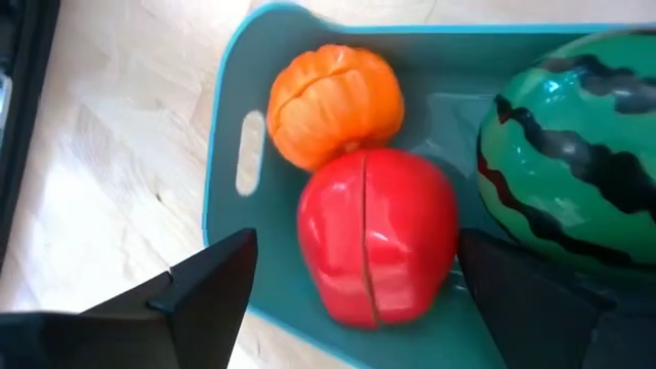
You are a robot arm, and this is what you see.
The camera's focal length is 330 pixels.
**Question:** In a horizontally flipped copy of this photo, is the red tomato at <376, 219> to the right or left of the green striped melon ball at <568, 136>?
**Answer:** right

**Question:** Moving straight at a fixed speed, which of the green striped melon ball at <568, 136> or the orange ball at <335, 101> would take the camera fewer seconds to touch?
**Answer:** the green striped melon ball

**Question:** Cutting a strip off one side of this photo to lose the orange ball at <335, 101> but keep the green striped melon ball at <568, 136>, which side should I cut, right or left?
**Answer:** left

**Question:** A time-of-flight sensor at the camera times light round trips. Which gives the shorter round trip: the green striped melon ball at <568, 136> or the orange ball at <335, 101>?
**Answer:** the green striped melon ball

